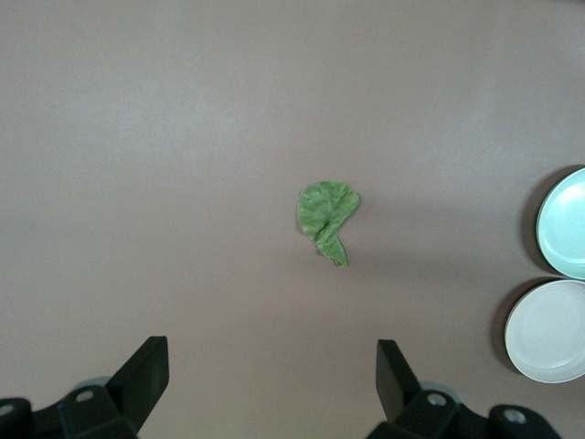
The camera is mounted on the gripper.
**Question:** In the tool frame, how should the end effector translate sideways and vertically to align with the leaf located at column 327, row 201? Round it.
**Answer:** right 6 centimetres, then up 6 centimetres

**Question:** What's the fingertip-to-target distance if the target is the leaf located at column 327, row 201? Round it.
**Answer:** 44 centimetres

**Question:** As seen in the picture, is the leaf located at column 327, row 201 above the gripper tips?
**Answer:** yes

